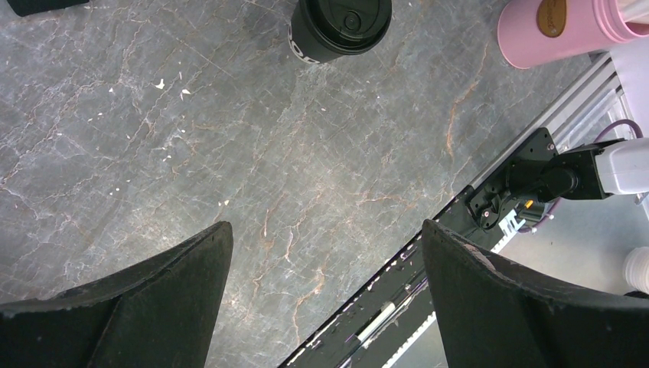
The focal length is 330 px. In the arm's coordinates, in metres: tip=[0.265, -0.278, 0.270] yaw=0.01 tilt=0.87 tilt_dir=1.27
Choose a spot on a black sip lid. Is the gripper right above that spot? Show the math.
Black sip lid: pixel (352, 21)
Spot straight below the gripper: (252, 187)
Offset right in the image ≈ 0.074 m
Offset up in the image ≈ 0.152 m
Image right, in the arm's axes = (cos(yaw), sin(yaw)) = (cos(0.01), sin(0.01)) = (1.000, 0.010)
Image up, in the arm's axes = (-sin(yaw), cos(yaw)) = (-0.010, 1.000)
Move = offset right * image right + offset up * image up = 0.074 * (1.000, 0.010) + 0.152 * (-0.010, 1.000) = (0.072, 0.153) m
Goal = tip + move = (0.265, -0.278) + (0.072, 0.153) = (0.337, -0.125) m
Distance to move = sqrt(0.072^2 + 0.153^2) = 0.169 m
Lined up (within 0.02 m)? 0.169 >= 0.02, so no
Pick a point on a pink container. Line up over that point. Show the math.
Pink container: pixel (593, 28)
Spot straight below the gripper: (252, 187)
Offset right in the image ≈ 0.386 m
Offset up in the image ≈ 0.186 m
Image right, in the arm's axes = (cos(yaw), sin(yaw)) = (cos(0.01), sin(0.01)) = (1.000, 0.010)
Image up, in the arm's axes = (-sin(yaw), cos(yaw)) = (-0.010, 1.000)
Move = offset right * image right + offset up * image up = 0.386 * (1.000, 0.010) + 0.186 * (-0.010, 1.000) = (0.384, 0.190) m
Goal = tip + move = (0.265, -0.278) + (0.384, 0.190) = (0.649, -0.088) m
Distance to move = sqrt(0.384^2 + 0.190^2) = 0.428 m
Already lined up (within 0.02 m)? 0.428 >= 0.02, so no
